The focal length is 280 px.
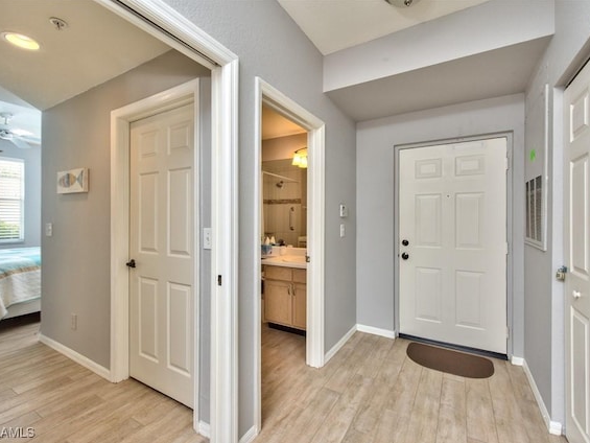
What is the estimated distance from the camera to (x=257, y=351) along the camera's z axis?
5.35ft

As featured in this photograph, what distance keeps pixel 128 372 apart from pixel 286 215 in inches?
86.9

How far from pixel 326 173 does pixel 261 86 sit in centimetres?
101

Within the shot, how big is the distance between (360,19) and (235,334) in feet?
7.27

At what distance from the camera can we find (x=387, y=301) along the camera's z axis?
2.93 meters

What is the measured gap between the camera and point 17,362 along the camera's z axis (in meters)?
2.42

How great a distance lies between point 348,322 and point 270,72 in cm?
239

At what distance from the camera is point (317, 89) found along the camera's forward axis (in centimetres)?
232

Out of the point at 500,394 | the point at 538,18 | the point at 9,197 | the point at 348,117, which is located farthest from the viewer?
the point at 9,197

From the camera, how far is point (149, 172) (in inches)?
81.1

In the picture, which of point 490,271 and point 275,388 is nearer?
point 275,388

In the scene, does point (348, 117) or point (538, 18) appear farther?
point (348, 117)

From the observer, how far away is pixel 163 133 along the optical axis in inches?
78.6

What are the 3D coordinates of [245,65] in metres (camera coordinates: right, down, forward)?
(-0.27, -0.86, 1.53)

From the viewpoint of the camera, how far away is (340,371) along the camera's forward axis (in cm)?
228

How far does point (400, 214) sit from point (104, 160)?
2.71 metres

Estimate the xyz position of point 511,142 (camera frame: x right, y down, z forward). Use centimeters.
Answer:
(190, -69, 244)

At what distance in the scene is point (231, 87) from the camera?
4.61 ft

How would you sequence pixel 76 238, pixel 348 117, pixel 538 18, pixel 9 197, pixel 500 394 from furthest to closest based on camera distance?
pixel 9 197
pixel 348 117
pixel 76 238
pixel 500 394
pixel 538 18

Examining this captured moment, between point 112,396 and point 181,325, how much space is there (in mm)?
738

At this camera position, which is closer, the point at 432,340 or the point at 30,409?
the point at 30,409

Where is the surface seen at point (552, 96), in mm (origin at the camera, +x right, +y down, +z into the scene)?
(1509, -729, 1625)

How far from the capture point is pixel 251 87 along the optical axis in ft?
5.16
